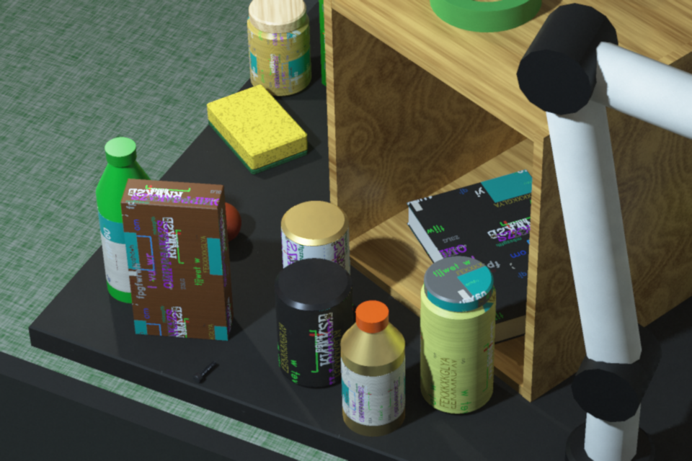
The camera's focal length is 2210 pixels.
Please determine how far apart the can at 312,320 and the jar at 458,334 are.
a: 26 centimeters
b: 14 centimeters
b
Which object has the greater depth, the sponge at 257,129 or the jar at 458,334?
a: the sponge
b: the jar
a
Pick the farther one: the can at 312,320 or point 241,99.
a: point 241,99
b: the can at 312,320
a
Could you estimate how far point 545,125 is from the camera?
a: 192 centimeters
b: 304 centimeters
a
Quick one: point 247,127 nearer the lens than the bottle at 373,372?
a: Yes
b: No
b
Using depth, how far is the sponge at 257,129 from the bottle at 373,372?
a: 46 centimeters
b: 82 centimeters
a
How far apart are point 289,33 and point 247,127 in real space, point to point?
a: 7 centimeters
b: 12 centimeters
b
